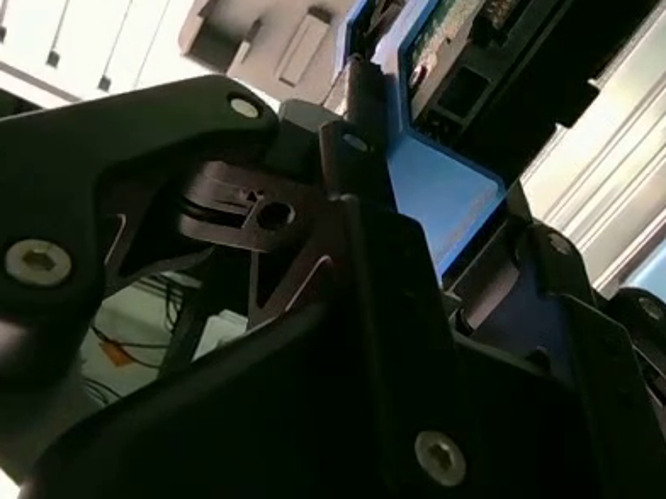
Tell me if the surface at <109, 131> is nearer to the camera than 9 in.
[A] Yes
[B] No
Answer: [A]
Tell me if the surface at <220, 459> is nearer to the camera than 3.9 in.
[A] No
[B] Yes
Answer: [B]
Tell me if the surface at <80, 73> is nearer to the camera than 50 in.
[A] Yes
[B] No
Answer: [A]
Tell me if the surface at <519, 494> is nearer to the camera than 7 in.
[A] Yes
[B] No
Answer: [A]
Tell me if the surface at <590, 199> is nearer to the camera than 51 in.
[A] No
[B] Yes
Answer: [B]
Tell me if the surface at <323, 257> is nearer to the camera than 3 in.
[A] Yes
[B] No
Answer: [B]
